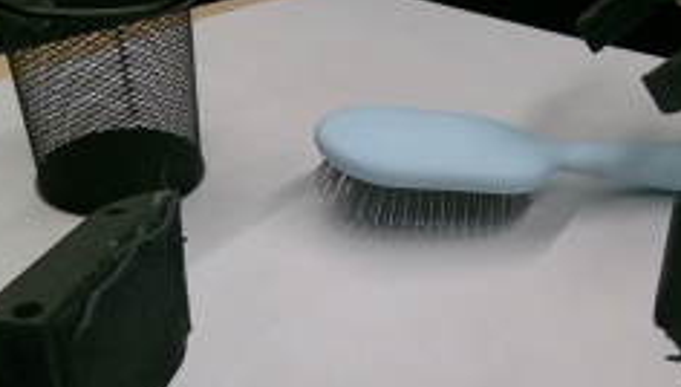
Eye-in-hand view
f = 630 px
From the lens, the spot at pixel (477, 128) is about 317 millimeters away.
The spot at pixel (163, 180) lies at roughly 312 millimeters from the camera.
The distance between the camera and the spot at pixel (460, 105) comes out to 441 millimeters.
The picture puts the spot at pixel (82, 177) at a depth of 298 millimeters.
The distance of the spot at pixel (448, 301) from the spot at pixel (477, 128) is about 98 millimeters.
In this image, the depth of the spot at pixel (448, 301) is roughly 265 millimeters.
